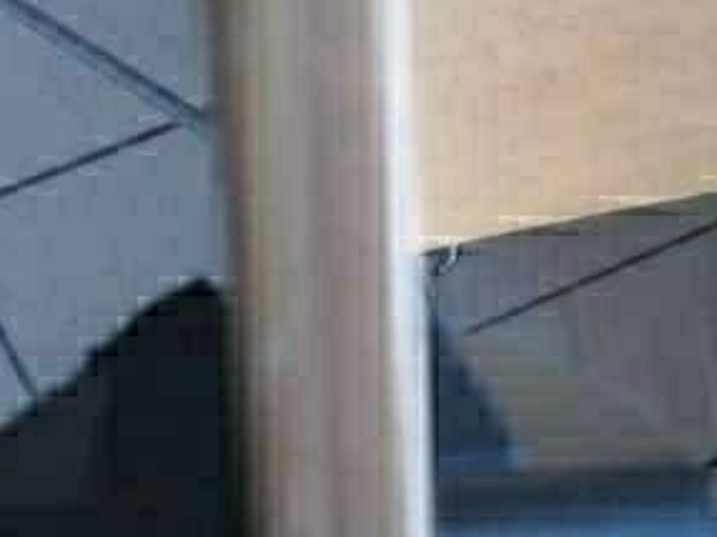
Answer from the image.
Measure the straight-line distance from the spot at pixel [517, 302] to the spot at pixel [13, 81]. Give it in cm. 45.3 centimeters.
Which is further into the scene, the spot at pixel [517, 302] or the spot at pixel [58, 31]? The spot at pixel [517, 302].
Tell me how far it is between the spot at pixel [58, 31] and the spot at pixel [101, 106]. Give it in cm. 6.8 centimeters.
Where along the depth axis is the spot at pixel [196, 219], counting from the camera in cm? 113.3 centimeters.
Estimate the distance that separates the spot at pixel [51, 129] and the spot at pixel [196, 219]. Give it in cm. 13.3 centimeters.
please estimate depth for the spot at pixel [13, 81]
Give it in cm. 101.3 centimeters.
